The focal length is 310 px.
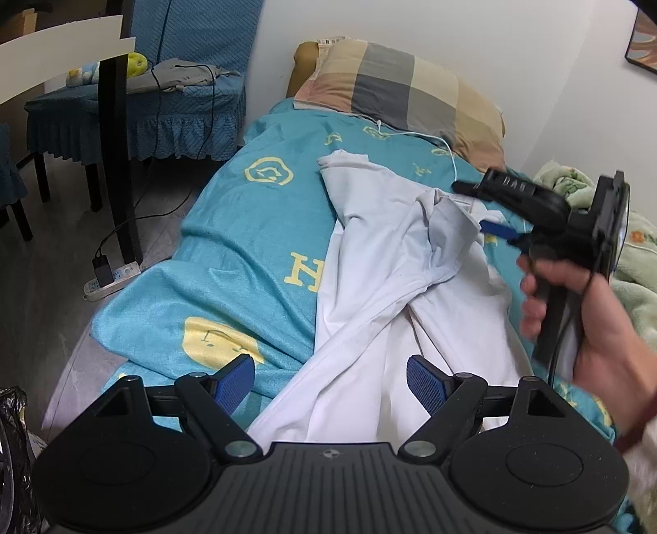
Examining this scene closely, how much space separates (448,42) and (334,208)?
3.435 feet

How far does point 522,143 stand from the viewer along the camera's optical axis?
1098 mm

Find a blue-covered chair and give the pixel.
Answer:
[136,110]

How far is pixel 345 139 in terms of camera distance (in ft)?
1.966

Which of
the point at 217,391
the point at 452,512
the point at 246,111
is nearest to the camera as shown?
the point at 452,512

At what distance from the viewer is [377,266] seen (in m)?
0.295

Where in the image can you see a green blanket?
(632, 246)

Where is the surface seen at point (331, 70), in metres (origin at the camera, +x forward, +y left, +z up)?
(0.766, 0.000, 0.659)

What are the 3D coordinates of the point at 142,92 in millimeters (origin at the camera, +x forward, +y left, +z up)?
(572, 503, 514)

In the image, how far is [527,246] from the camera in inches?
10.19

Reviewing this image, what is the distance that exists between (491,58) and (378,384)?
1.315 meters

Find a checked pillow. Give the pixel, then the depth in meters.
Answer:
(410, 95), 0.782 meters

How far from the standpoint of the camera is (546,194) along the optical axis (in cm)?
20.8

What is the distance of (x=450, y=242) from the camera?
32.1cm

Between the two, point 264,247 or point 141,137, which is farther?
point 141,137

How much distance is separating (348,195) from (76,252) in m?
0.865

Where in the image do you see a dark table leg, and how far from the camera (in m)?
(119, 164), 0.520 m

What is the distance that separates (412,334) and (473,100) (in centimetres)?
99.1

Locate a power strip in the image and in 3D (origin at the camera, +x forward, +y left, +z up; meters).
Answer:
(110, 279), at (0.636, 0.568, 0.015)

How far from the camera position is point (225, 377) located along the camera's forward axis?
10.5cm

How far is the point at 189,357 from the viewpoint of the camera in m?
0.211

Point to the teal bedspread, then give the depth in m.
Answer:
(246,246), 0.307 m

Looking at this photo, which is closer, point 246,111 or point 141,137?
point 141,137
